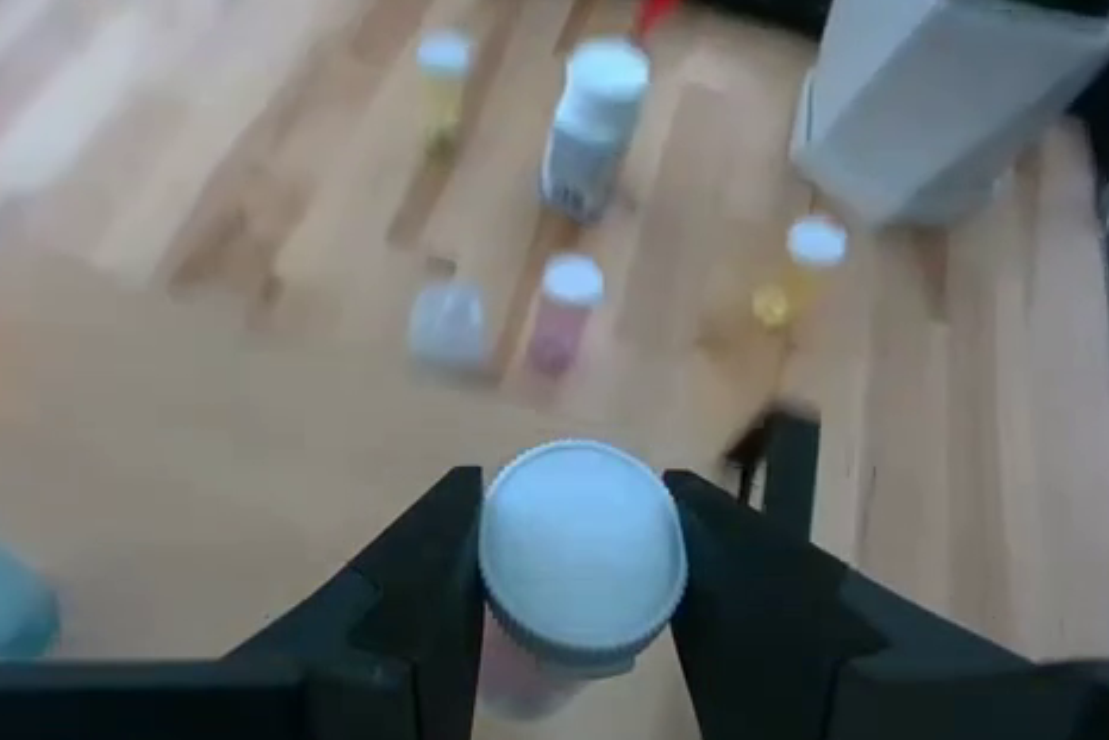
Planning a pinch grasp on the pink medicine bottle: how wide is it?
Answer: 0.022 m
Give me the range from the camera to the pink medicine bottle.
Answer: The pink medicine bottle sits about 0.086 m away.
